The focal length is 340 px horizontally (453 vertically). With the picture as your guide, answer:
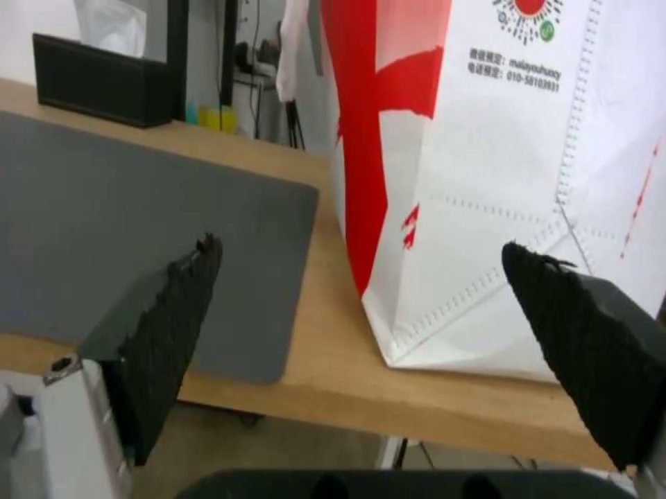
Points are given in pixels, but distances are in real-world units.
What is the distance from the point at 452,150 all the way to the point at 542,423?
14.3 cm

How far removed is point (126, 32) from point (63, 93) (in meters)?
0.142

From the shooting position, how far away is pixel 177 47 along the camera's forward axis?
33.08 inches

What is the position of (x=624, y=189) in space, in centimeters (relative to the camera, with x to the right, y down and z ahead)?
(17.6, -2.9, 20.3)

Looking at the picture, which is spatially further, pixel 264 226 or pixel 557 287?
pixel 264 226

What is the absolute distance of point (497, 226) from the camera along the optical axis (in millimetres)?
207

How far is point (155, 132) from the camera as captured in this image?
0.619 metres

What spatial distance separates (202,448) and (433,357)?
0.999 metres

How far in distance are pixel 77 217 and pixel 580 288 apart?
374 millimetres

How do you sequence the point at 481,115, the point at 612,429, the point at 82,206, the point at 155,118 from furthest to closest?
the point at 155,118
the point at 82,206
the point at 481,115
the point at 612,429

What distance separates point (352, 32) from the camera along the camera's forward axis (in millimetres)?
236

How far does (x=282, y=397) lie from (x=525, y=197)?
0.172 metres

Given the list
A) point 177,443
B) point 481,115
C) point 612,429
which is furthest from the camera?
point 177,443

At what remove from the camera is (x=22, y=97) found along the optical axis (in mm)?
627

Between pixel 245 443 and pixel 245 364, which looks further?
pixel 245 443

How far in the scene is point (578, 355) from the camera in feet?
0.293

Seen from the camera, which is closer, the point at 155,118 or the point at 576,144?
the point at 576,144

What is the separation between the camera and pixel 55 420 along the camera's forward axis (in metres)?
0.062

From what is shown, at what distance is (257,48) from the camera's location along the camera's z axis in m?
2.053

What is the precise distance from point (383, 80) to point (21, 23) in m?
0.933

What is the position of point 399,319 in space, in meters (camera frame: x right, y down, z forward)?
(0.043, 0.033, 0.222)

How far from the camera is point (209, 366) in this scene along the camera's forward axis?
198 mm

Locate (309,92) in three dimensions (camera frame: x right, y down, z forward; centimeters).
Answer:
(-19.6, -93.9, 264.5)
